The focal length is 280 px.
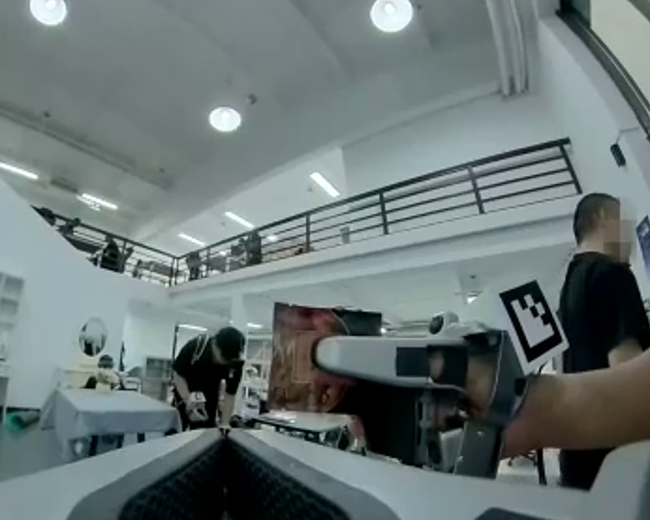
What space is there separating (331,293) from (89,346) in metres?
4.72

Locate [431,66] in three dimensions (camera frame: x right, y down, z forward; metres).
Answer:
(2.313, -3.808, 5.430)

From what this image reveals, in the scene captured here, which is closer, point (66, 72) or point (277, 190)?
point (66, 72)

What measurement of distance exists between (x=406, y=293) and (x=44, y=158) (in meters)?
10.45

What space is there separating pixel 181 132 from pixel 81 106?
8.482 feet

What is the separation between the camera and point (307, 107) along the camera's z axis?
6.36 m

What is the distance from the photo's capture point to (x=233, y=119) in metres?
4.97

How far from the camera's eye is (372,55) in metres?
5.35

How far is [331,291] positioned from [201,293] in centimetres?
328.8

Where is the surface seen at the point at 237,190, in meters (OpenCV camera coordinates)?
(-2.252, -1.922, 7.359)

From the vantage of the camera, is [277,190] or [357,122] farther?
[277,190]

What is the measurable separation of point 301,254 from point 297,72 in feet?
12.29

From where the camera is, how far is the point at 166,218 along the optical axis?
27.573ft

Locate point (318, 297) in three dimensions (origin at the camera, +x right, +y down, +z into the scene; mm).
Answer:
(-123, 791, 6103)

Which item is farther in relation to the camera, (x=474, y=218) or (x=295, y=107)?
(x=295, y=107)

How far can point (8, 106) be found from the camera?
3801mm

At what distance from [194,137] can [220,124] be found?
204.9 cm

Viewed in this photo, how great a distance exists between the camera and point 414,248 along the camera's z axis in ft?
15.28

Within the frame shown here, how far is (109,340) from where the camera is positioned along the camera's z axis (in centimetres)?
387.3

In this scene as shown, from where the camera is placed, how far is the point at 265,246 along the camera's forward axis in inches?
267.76

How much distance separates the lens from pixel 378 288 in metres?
5.57
